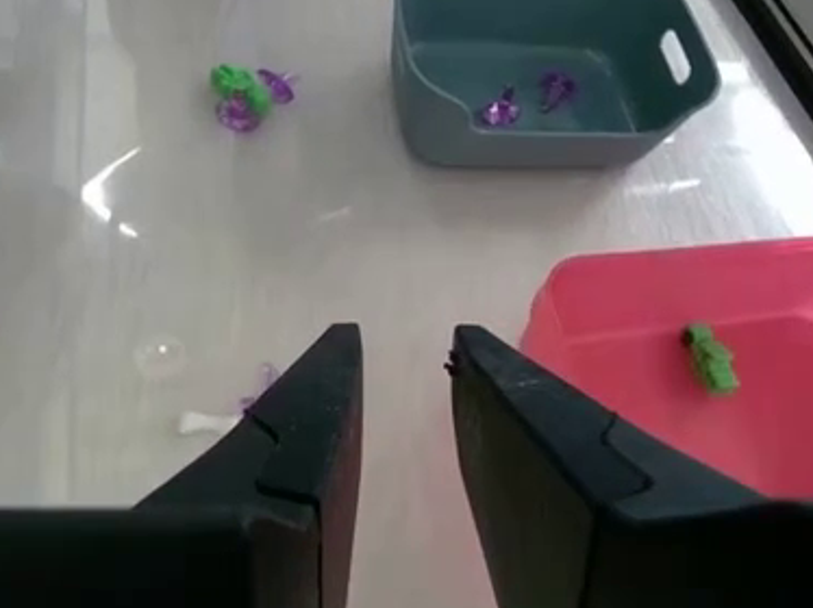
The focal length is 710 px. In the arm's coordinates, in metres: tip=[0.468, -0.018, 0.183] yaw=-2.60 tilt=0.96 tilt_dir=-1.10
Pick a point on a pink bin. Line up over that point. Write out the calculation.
Pink bin: pixel (794, 359)
Spot straight below the gripper: (333, 573)
Offset right in the image: about 0.215 m
Offset up in the image: about 0.095 m
Image right, in the arm's axes = (cos(yaw), sin(yaw)) = (cos(-2.60), sin(-2.60)) = (-0.857, -0.516)
Image up, in the arm's axes = (-sin(yaw), cos(yaw)) = (0.516, -0.857)
Move = offset right * image right + offset up * image up = 0.215 * (-0.857, -0.516) + 0.095 * (0.516, -0.857) = (-0.135, -0.192) m
Goal = tip + move = (0.468, -0.018) + (-0.135, -0.192) = (0.333, -0.210) m
Length of the move = sqrt((-0.135)^2 + (-0.192)^2) = 0.235 m
Already lined up (within 0.02 m)? 0.235 >= 0.02, so no
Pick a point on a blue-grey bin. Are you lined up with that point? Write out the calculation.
Blue-grey bin: pixel (544, 57)
Spot straight below the gripper: (333, 573)
Offset right in the image: about 0.116 m
Offset up in the image: about 0.274 m
Image right, in the arm's axes = (cos(yaw), sin(yaw)) = (cos(-2.60), sin(-2.60)) = (-0.857, -0.516)
Image up, in the arm's axes = (-sin(yaw), cos(yaw)) = (0.516, -0.857)
Move = offset right * image right + offset up * image up = 0.116 * (-0.857, -0.516) + 0.274 * (0.516, -0.857) = (0.042, -0.295) m
Goal = tip + move = (0.468, -0.018) + (0.042, -0.295) = (0.510, -0.313) m
Length of the move = sqrt(0.042^2 + (-0.295)^2) = 0.298 m
Lined up (within 0.02 m)? 0.298 >= 0.02, so no
